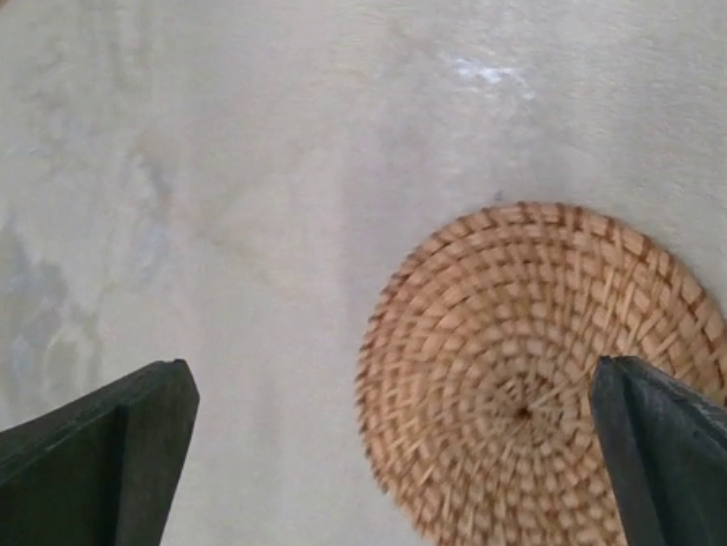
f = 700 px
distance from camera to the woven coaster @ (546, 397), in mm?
184 millimeters
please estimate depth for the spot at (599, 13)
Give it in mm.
171 millimeters
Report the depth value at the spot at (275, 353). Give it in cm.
23.2 centimeters
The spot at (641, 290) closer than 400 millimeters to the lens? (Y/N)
Y
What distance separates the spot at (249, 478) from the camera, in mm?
241 millimeters
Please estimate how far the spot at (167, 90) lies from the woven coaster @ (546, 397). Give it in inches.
6.4 inches
